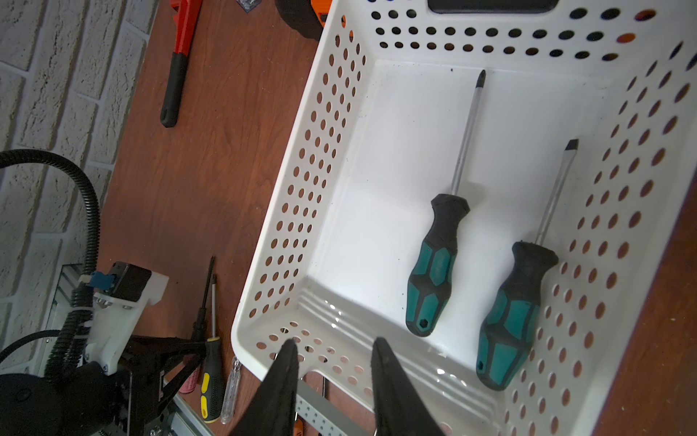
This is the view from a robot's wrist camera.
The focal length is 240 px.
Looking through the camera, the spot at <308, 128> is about 0.20 metres away.
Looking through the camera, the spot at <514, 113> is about 0.20 metres away.
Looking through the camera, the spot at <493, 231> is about 0.20 metres away.
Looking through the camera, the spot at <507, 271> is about 0.19 metres away.
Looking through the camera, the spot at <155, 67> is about 0.44 metres away.
